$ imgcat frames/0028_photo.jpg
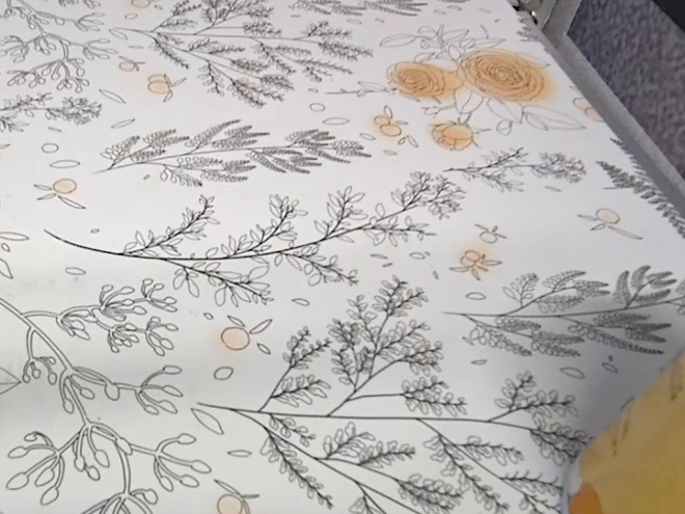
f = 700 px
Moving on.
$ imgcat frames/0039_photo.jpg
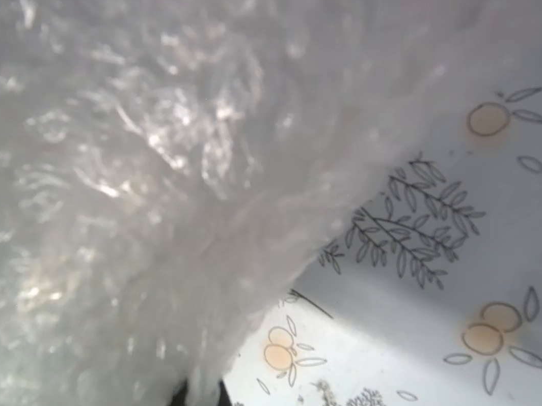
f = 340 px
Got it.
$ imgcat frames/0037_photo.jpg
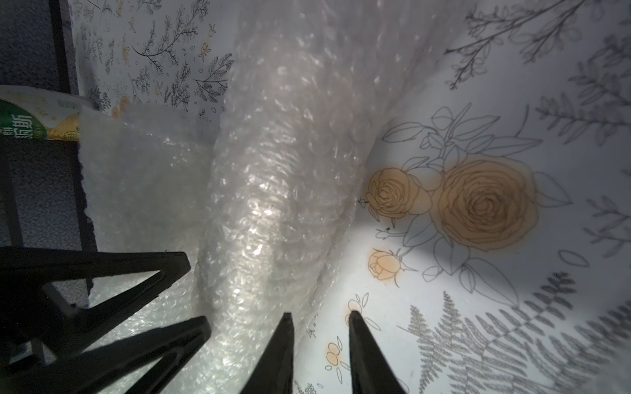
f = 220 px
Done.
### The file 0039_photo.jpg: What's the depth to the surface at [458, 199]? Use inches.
4 inches

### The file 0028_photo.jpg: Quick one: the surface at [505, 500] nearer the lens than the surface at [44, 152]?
yes

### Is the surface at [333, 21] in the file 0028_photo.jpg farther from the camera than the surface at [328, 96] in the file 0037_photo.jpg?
yes

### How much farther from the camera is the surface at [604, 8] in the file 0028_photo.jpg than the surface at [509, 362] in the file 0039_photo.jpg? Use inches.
15 inches

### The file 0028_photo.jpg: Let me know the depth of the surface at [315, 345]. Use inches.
9 inches

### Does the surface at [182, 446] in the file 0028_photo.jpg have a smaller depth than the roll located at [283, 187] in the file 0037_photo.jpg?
no

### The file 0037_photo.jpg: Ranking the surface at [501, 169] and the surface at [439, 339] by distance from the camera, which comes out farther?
the surface at [439, 339]

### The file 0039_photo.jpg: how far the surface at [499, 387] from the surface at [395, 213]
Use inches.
2 inches

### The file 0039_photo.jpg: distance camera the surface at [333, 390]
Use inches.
5 inches

